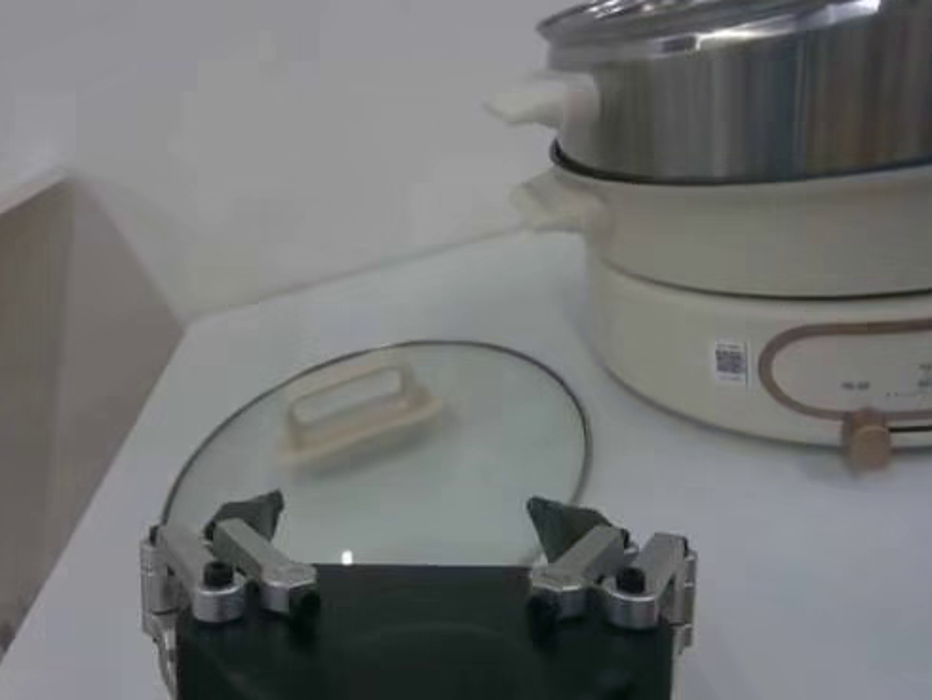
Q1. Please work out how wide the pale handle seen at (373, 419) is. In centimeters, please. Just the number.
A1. 5.3

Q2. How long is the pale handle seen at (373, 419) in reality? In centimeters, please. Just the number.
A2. 8.9

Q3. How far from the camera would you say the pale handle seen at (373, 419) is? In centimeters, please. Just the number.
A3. 39.4

